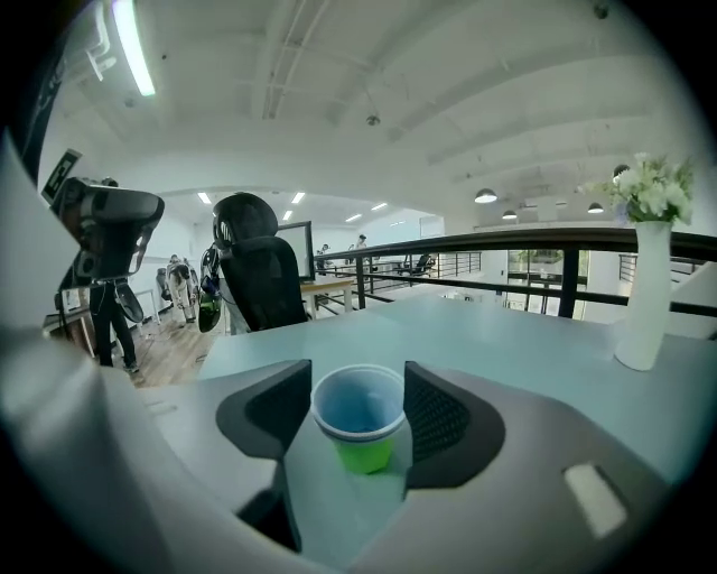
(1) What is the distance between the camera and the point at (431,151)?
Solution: roughly 3.43m
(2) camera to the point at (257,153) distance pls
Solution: roughly 2.18m
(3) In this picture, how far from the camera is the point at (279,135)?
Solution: roughly 2.25m
